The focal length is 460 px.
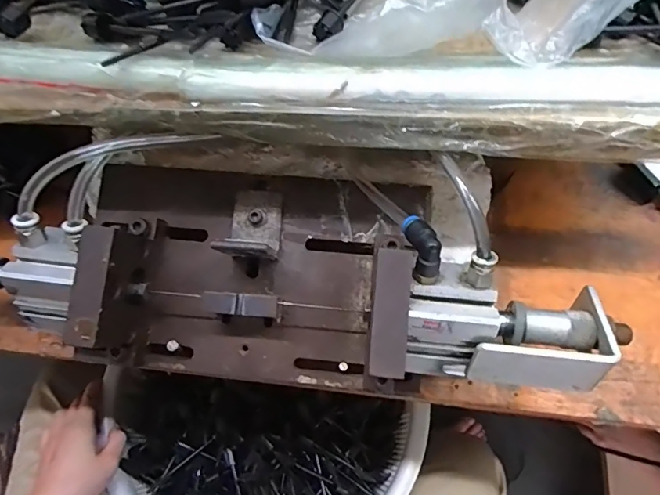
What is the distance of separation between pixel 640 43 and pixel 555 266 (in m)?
0.166

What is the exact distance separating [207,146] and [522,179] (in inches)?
10.50

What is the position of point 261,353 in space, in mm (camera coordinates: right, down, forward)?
(-48, 75, 322)

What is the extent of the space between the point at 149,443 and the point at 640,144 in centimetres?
50.6

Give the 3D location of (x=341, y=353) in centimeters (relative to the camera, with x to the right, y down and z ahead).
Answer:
(0.8, 7.4, 31.8)

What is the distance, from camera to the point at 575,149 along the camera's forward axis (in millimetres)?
262

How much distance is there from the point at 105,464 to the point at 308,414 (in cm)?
20.5

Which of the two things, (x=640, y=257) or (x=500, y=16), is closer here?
(x=500, y=16)

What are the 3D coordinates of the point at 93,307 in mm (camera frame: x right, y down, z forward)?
(-136, 34, 260)

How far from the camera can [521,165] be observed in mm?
404

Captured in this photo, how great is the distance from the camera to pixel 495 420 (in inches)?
37.03

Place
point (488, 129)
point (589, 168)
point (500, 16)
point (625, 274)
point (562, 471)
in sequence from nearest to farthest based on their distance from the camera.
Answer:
point (500, 16) → point (488, 129) → point (625, 274) → point (589, 168) → point (562, 471)

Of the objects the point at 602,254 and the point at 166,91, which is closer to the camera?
the point at 166,91

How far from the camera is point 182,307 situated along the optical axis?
325 millimetres

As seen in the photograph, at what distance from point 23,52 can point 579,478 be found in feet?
3.538

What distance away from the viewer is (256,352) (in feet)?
1.059

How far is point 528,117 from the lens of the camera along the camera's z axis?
0.252 metres

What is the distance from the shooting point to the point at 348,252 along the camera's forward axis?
0.328 m

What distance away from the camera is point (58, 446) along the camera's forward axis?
1.448 feet

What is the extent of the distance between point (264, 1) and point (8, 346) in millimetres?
321

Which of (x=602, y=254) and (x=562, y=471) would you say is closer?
(x=602, y=254)

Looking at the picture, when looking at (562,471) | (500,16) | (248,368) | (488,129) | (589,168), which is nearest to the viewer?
(500,16)

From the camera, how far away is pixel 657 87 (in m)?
0.250
